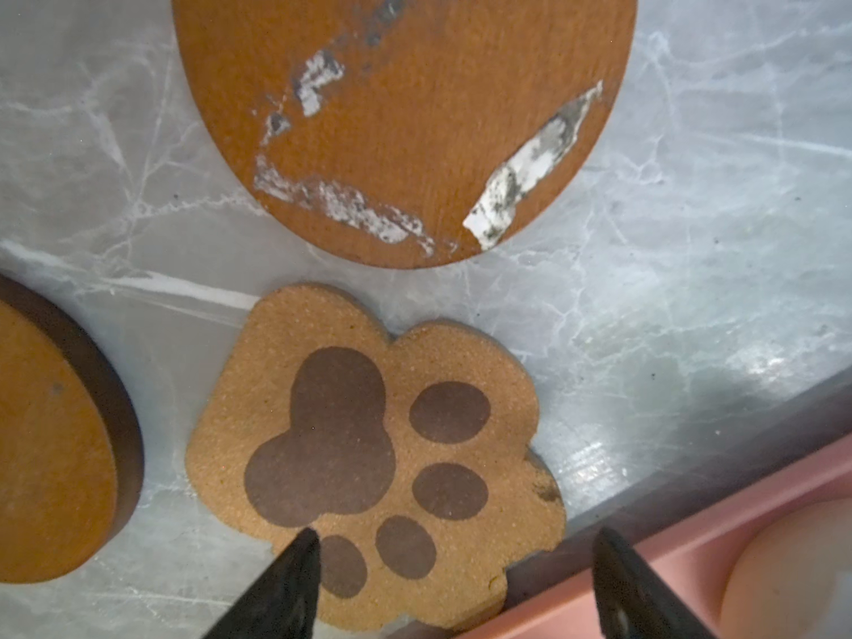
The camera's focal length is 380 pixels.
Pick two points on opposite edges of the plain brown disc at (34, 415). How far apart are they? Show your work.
Actual span ≈ 10.5 cm
Opposite edges: (34, 292), (34, 583)
Apparent span = 583 - 292 = 291 px
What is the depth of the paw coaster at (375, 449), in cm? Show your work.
Actual span ≈ 12.0 cm
Opposite edges: (216, 387), (551, 548)
Apparent span = sqrt((551 - 216)^2 + (548 - 387)^2) = 372 px
Distance = focal length * actual span / apparent span = 380 * 12.0 / 372 = 12.3 cm
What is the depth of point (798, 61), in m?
0.095
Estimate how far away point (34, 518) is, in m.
0.135
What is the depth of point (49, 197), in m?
0.115
